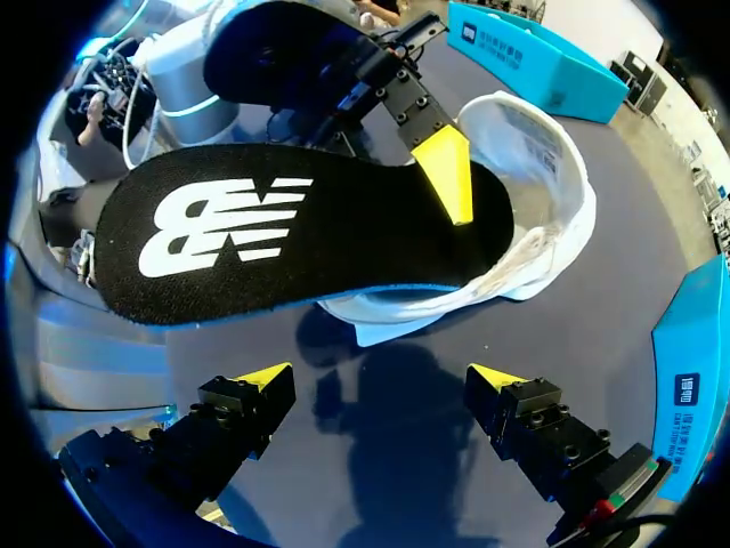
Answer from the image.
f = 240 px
camera depth of point (508,462) = 16 cm.
range to point (511,386) = 7 cm.
further back: point (465,201) or point (493,325) = Point (493,325).
point (370,140)-point (314,315) closer to camera = Point (314,315).
sensor-to-point (414,418) distance = 18 cm.
measured distance point (511,386) to point (414,418) = 14 cm.
